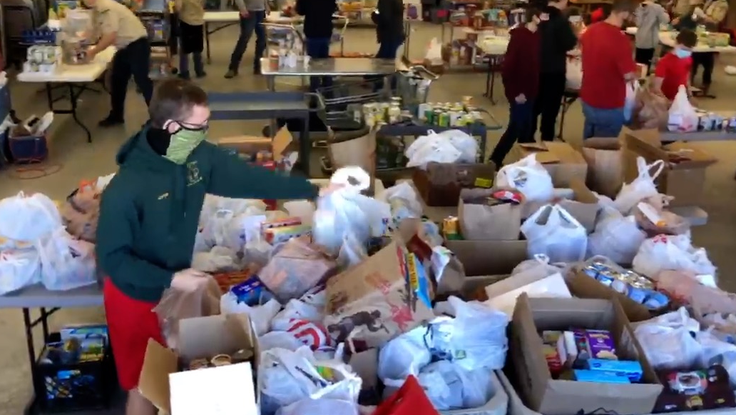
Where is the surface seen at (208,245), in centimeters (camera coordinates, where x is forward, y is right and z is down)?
(299, -62, 15)

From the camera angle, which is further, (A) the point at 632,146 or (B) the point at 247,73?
(B) the point at 247,73

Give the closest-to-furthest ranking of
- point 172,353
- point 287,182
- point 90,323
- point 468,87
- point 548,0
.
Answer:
point 172,353, point 287,182, point 90,323, point 548,0, point 468,87

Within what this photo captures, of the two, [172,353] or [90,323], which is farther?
[90,323]

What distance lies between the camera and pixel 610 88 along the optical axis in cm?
501

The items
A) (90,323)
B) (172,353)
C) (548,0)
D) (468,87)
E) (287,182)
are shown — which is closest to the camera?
(172,353)

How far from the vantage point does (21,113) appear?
7320 mm

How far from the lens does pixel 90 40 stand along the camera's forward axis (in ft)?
22.2

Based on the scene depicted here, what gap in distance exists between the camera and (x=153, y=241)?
2347 mm

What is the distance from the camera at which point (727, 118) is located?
505 centimetres

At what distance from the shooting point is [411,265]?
2.26 m

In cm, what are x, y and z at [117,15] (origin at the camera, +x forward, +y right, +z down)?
(663, -217, -166)

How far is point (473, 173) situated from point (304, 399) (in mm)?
1975

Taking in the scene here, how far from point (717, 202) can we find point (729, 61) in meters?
6.20

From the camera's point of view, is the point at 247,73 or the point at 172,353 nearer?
the point at 172,353

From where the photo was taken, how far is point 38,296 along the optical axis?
2.67 m

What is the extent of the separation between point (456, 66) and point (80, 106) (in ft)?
14.9

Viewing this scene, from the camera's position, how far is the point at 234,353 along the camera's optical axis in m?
1.94

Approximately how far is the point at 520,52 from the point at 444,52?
14.1ft

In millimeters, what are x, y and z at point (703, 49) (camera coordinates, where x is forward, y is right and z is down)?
(8017, 3549, -1667)

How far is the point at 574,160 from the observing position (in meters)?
3.67

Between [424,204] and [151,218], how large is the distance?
61.1 inches

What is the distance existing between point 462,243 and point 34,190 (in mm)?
3790
